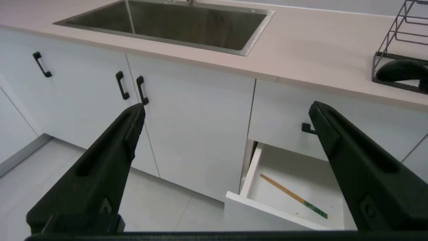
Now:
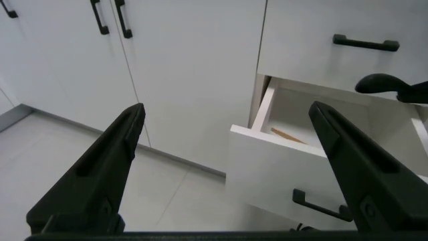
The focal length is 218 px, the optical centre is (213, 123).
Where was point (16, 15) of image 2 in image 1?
[50, 75]
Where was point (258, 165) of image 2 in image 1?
[246, 218]
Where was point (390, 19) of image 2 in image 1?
hidden
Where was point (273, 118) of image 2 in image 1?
[262, 164]
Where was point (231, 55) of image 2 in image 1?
[227, 126]
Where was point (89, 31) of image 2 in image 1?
[113, 94]
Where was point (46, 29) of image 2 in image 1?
[75, 87]
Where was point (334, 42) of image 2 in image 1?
[302, 129]
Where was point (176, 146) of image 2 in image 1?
[181, 179]
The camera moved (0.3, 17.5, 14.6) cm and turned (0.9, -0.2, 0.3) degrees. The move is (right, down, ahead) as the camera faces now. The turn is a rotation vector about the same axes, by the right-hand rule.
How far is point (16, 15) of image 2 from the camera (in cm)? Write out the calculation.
In image 1: (50, 75)
Lens distortion: small
Corrected for the turn = (50, 75) rotated by (-0.9, 0.2, -0.3) degrees = (51, 80)
Parallax in y = 80 - 15 = 65 px
Pixels from centre = 80 - 123 = -43 px
Depth = (focal length · move down - pixels from centre · move ahead) / parallax = (218 · 17.5 - (-43) · 14.6) / 65 = (3815 - (-627.8)) / 65 = 4442.8 / 65 = 68.4 cm
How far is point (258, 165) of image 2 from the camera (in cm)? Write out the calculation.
In image 1: (246, 218)
Lens distortion: small
Corrected for the turn = (246, 218) rotated by (-0.9, 0.2, -0.3) degrees = (248, 222)
Parallax in y = 222 - 165 = 57 px
Pixels from centre = 222 - 123 = 99 px
Depth = (focal length · move down - pixels from centre · move ahead) / parallax = (218 · 17.5 - 99 · 14.6) / 57 = (3815 - 1445.4) / 57 = 2369.6 / 57 = 41.6 cm
